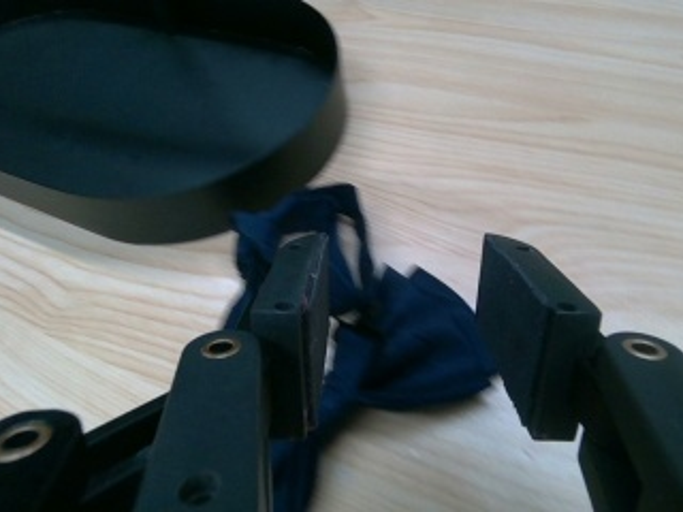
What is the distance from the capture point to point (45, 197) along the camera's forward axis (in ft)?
0.648

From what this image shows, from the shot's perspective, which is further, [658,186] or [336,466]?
[658,186]

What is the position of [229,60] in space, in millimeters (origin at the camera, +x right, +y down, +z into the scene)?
(-65, -113, 272)

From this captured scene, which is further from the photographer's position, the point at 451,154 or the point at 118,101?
the point at 118,101

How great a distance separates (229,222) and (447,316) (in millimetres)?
98

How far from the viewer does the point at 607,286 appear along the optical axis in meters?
0.160

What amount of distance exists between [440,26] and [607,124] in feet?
0.383

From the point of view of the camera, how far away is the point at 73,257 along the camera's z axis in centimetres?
20.4

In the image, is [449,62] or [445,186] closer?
[445,186]

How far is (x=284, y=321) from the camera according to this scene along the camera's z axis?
0.075 m

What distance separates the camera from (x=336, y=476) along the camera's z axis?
5.46 inches

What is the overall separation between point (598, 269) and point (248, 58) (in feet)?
0.712

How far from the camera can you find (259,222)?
17.8 centimetres

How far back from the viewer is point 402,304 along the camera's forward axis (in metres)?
0.150

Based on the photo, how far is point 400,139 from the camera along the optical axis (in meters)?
0.218

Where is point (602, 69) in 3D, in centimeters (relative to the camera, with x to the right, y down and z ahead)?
(13.4, -9.6, 22.9)

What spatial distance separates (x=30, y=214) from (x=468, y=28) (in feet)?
0.819

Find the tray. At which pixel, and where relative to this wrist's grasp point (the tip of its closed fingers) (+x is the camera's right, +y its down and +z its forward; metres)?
[180, 218], offset (-0.078, -0.021, 0.075)

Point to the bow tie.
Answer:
(400,342)
